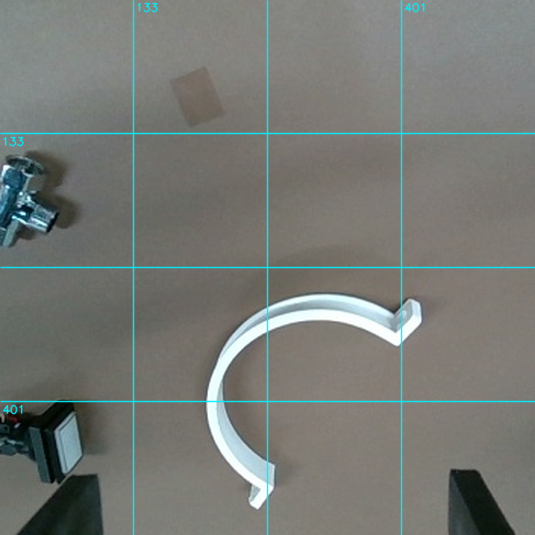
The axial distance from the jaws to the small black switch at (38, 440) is 23.6 centimetres.
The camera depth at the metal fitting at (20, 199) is 35.8 centimetres.
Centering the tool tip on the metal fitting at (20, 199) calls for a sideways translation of 17.1 centimetres left.
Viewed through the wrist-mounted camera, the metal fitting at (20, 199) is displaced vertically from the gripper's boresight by 8.3 centimetres up.
